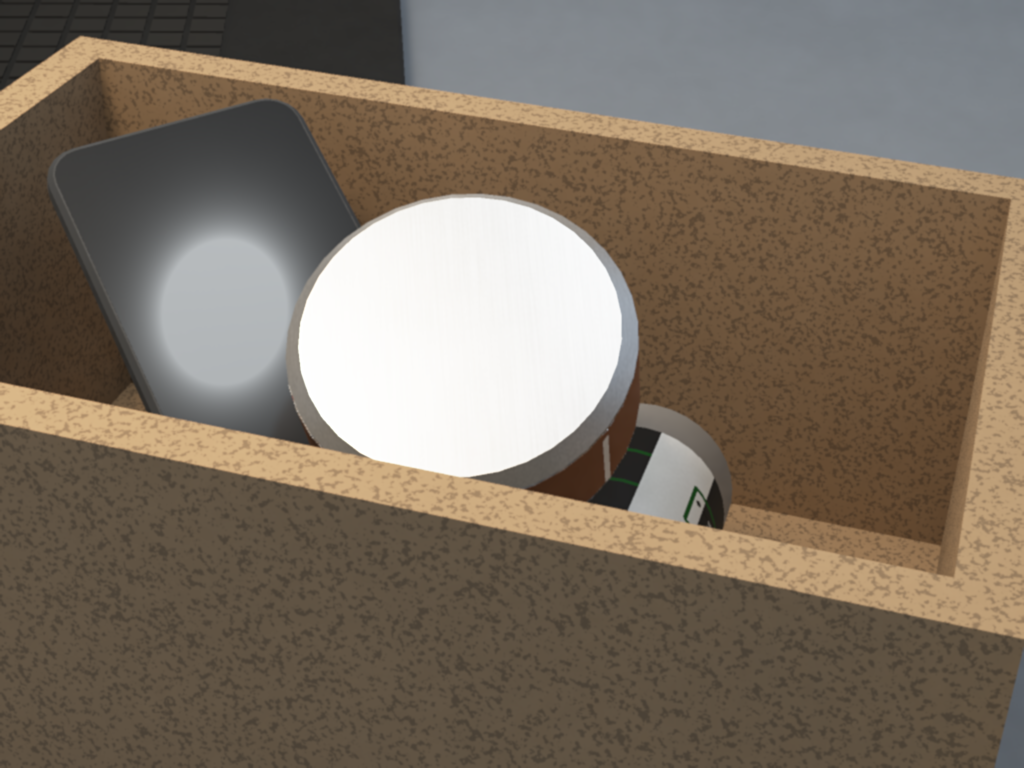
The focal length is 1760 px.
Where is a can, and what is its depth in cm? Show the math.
Pixel: (471, 346)
Endpoints: (299, 299), (638, 368)
Apparent size = √((638 - 299)² + (368 - 299)²) = 346 px
Actual size ≈ 8.4 cm
Depth = focal length · actual size / apparent size = 1760 · 8.4 / 346 = 42.7 cm
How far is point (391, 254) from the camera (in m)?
0.431
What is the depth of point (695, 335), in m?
0.525
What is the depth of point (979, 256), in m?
0.485
